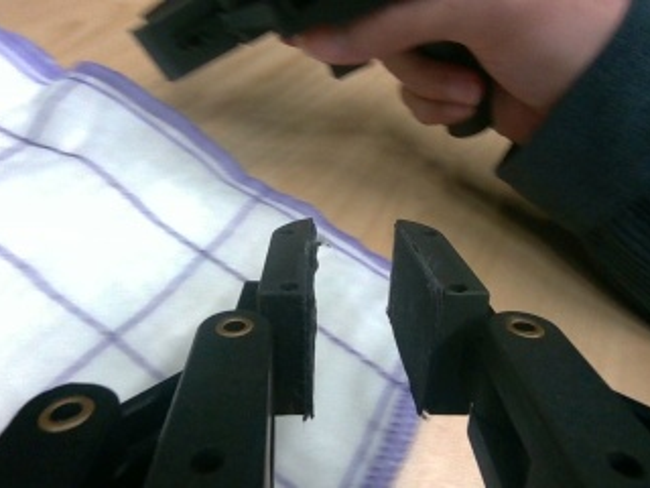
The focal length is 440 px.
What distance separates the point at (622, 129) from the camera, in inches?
6.0 inches
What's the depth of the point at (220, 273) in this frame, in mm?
170 millimetres
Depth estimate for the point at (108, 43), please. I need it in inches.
9.8 inches
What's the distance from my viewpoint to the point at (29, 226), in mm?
164 millimetres
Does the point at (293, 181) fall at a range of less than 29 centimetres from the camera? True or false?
true
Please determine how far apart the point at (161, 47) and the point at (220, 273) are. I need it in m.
0.091 metres
